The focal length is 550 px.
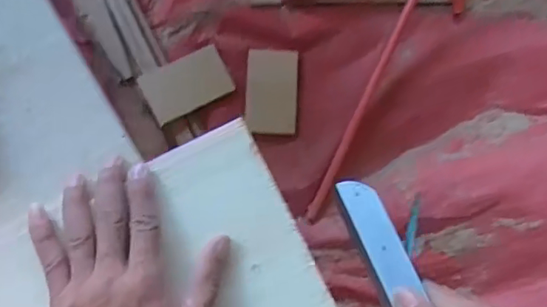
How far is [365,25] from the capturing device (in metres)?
1.221

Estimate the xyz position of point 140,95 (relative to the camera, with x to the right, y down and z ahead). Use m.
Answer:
(-0.292, -0.127, 1.206)

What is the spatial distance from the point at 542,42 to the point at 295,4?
57.9 centimetres

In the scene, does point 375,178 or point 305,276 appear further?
point 375,178

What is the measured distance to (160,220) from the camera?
1.459 feet

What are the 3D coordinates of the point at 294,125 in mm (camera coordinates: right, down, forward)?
(47, -62, 1233)

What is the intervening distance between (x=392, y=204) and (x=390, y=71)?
11.48 inches

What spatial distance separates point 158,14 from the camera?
48.40 inches

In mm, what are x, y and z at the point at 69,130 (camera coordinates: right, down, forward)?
(-174, -19, 470)

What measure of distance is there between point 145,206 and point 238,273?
0.094m

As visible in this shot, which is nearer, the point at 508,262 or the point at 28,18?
the point at 28,18

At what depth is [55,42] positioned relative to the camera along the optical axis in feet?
1.545

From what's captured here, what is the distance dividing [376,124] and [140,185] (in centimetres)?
83.7

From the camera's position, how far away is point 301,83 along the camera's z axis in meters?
1.234

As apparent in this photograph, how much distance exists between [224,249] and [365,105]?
0.819m

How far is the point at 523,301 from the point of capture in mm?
1280

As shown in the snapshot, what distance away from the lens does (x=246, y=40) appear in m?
1.236

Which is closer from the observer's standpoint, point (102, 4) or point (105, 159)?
point (105, 159)

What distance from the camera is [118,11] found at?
1.217m

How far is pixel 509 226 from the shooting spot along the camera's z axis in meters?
1.241

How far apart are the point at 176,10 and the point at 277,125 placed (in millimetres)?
343
